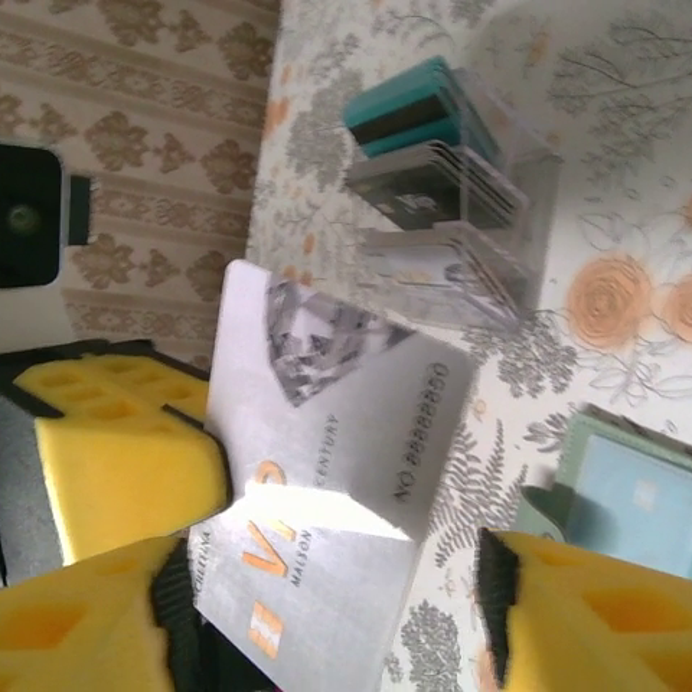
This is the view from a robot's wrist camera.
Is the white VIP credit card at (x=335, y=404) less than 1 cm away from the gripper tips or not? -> no
